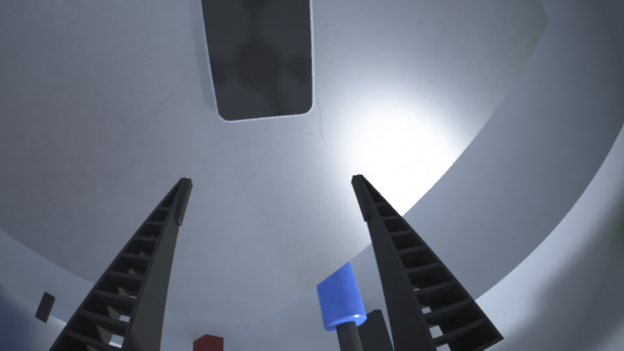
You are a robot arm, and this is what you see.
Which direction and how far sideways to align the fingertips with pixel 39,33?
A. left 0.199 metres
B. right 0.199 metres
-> A
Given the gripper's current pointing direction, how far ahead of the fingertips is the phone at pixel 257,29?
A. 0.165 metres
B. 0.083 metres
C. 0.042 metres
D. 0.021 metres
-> B
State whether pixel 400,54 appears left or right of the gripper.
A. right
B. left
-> A
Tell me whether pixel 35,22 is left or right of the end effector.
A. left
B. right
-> A
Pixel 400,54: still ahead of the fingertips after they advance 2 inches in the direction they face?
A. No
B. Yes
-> B
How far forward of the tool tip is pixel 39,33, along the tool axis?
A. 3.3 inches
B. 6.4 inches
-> A
